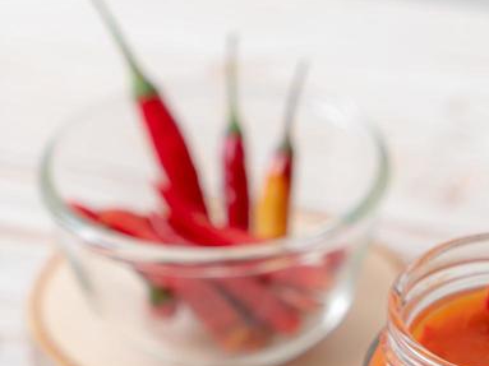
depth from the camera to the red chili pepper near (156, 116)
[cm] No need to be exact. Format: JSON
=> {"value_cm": 74}
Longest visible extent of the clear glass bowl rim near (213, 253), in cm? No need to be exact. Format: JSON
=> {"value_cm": 10}
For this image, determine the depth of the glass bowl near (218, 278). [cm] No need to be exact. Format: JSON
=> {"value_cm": 71}
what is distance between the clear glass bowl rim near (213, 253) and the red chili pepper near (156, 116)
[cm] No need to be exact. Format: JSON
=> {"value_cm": 7}
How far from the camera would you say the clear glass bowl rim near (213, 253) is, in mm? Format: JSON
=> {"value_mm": 694}
